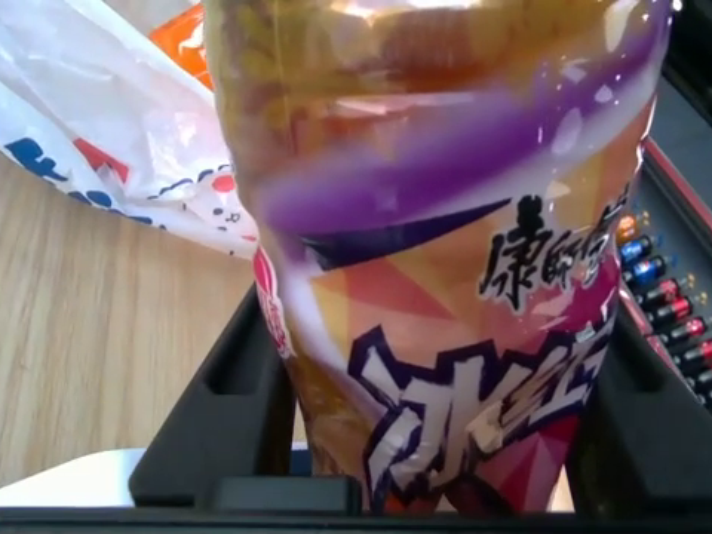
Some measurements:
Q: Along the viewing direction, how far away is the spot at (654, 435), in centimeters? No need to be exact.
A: About 7 cm.
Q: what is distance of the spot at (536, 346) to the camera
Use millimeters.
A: Depth: 67 mm.
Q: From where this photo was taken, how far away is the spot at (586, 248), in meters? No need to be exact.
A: 0.06 m from the camera.
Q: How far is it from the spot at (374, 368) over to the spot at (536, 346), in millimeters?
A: I'd say 23 mm.
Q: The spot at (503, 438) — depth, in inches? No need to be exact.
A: Looks like 3 in.
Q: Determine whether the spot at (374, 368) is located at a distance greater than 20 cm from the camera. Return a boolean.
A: False
